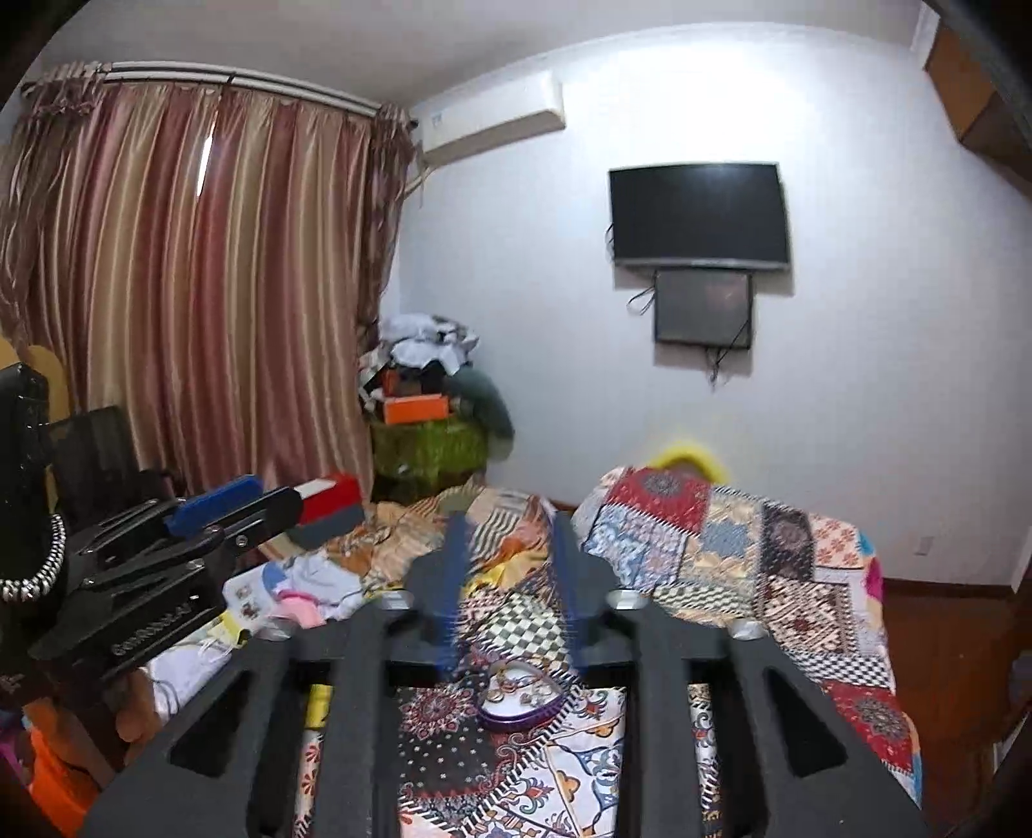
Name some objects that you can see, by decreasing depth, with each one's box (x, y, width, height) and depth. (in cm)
orange box: [383, 394, 66, 31], 170.2 cm
yellow round object: [648, 445, 81, 39], 153.3 cm
white air conditioner: [421, 72, 145, 94], 144.2 cm
black flat-screen television: [654, 269, 99, 80], 132.3 cm
black flat-screen television: [610, 163, 180, 108], 119.3 cm
purple heart-shaped box: [477, 659, 88, 74], 39.1 cm

